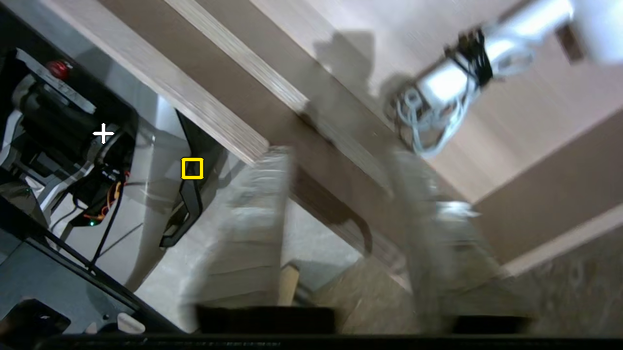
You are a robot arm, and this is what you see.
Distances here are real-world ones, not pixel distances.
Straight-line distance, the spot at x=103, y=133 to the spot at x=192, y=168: 165 millimetres.
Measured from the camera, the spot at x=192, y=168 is 531 millimetres away.
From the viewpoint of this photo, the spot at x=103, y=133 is 532 millimetres away.
